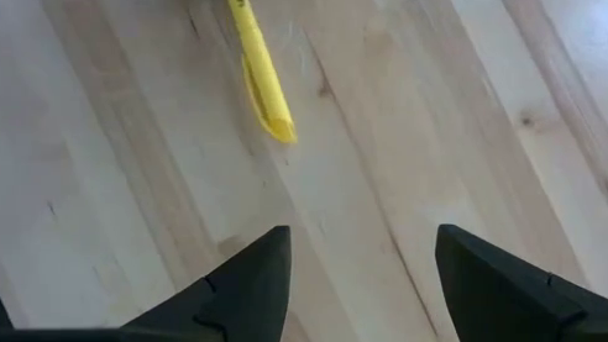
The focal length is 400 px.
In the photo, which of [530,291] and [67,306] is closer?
[530,291]

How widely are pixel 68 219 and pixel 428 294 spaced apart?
0.184m

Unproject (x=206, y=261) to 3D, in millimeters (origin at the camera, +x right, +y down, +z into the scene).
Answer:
(-48, 45, 203)

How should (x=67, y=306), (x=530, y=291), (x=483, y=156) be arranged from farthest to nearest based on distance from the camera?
(x=483, y=156) > (x=67, y=306) > (x=530, y=291)

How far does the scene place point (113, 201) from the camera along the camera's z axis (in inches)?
8.00

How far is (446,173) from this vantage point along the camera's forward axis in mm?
217

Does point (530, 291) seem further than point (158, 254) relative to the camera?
No

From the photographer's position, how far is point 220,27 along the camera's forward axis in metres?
0.217

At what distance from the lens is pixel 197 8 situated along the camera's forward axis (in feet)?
0.714

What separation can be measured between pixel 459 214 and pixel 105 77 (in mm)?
198

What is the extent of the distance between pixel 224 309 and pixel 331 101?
16.8 cm

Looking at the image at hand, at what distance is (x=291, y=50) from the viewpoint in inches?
8.62

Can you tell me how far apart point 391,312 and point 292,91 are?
12.8 cm

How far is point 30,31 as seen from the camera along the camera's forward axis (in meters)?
0.210

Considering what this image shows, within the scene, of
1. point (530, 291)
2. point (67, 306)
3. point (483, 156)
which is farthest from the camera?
point (483, 156)

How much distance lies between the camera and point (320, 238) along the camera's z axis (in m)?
0.208

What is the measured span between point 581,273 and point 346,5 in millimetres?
203

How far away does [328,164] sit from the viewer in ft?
0.700

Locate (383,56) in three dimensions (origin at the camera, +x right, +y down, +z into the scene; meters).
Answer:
(0.045, -0.064, 0.223)

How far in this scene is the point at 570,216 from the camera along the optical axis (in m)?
0.220

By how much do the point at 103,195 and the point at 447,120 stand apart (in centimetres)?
18.4

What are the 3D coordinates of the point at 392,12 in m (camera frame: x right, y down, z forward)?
(0.050, -0.090, 0.226)

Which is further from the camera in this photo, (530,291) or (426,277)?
(426,277)
